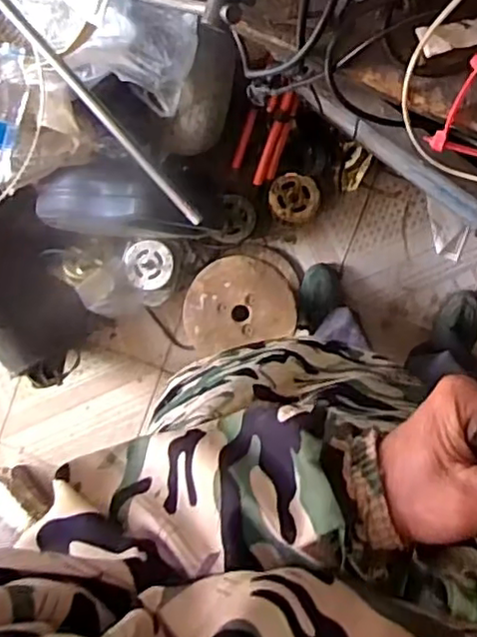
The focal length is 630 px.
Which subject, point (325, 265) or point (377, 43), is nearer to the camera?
point (377, 43)

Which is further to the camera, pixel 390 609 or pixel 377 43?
pixel 377 43

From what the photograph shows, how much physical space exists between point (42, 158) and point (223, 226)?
0.412 m

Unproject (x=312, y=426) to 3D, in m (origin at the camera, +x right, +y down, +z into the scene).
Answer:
(0.046, 0.061, 0.393)

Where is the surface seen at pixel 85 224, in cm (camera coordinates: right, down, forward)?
(-27.0, -17.7, 115.9)

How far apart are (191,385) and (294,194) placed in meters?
0.607

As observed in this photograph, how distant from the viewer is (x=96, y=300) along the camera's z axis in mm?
1406

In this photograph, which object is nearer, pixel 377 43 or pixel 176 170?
pixel 377 43

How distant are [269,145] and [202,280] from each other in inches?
12.48

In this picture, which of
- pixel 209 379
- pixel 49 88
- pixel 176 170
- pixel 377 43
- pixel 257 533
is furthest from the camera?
pixel 176 170

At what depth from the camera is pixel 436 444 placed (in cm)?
34.6

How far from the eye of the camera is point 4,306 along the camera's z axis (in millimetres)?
1375

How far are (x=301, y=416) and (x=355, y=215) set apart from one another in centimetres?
104.2

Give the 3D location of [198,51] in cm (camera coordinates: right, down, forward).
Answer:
(-6.6, -41.7, 93.4)

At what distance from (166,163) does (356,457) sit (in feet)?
3.330

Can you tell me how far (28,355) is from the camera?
1.371 m

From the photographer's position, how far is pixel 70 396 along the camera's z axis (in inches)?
62.85

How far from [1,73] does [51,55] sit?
4.14 inches

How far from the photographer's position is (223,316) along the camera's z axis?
1.317m

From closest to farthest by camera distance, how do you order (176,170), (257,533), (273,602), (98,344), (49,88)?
(273,602) < (257,533) < (49,88) < (176,170) < (98,344)

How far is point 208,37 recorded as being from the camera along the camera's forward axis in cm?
92.0

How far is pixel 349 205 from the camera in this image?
1.374 m

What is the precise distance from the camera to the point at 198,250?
1.424m
